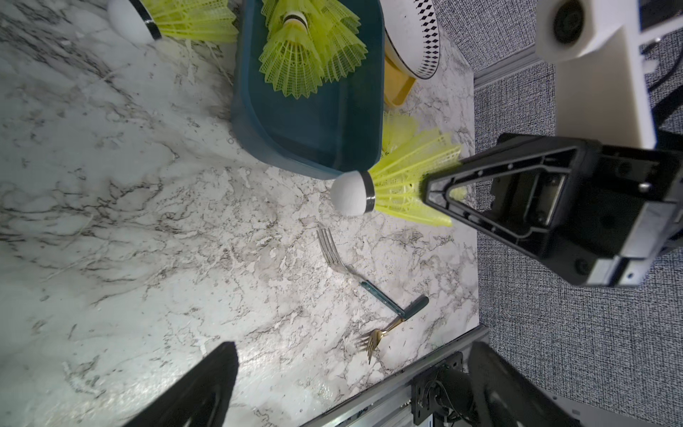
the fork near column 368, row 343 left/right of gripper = right
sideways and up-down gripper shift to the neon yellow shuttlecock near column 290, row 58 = left by 56 millimeters / up by 113 millimeters
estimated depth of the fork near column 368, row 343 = 347 millimeters
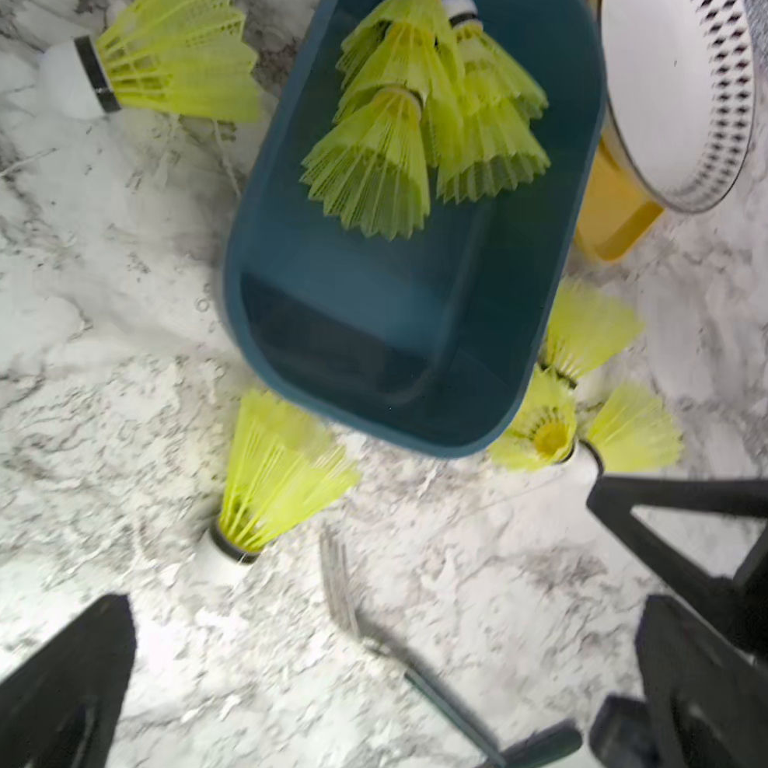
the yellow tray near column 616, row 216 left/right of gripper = right
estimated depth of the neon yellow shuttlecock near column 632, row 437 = 368 millimeters
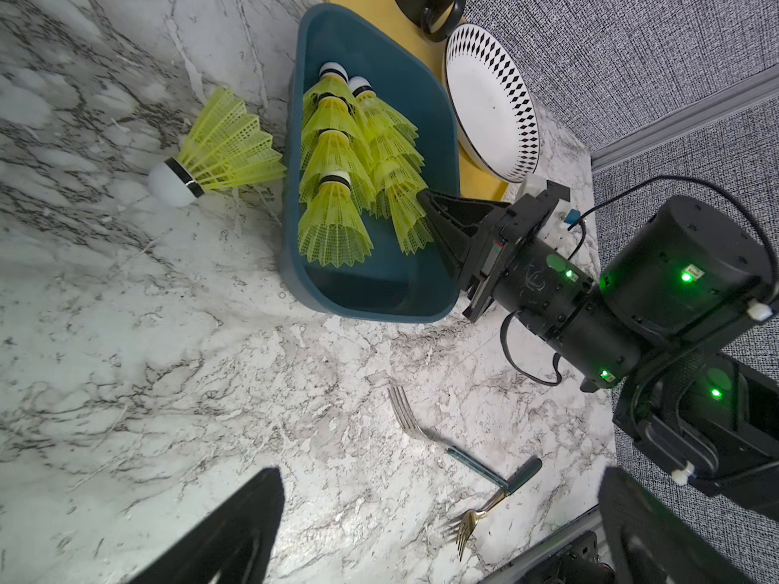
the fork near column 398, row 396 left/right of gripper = left
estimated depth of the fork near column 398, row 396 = 319 millimeters
